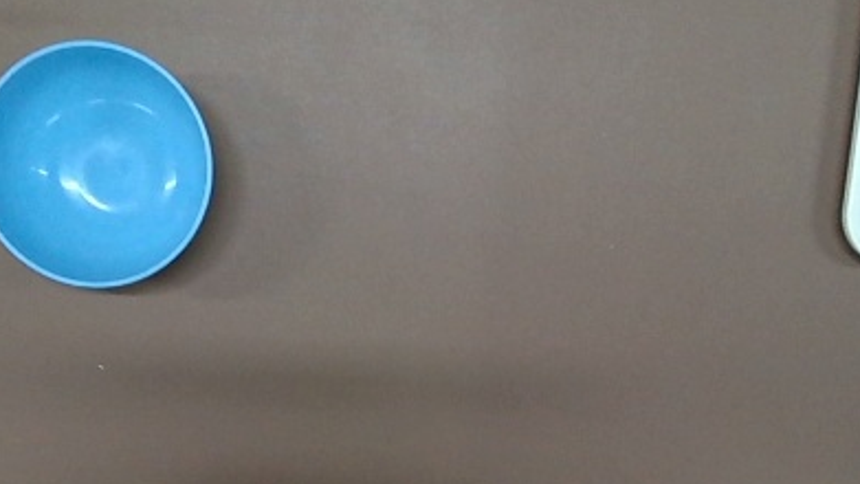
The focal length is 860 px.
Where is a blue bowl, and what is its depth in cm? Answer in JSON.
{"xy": [91, 146], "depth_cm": 50.7}
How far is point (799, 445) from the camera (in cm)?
55.1
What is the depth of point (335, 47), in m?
0.509
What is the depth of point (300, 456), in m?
0.553
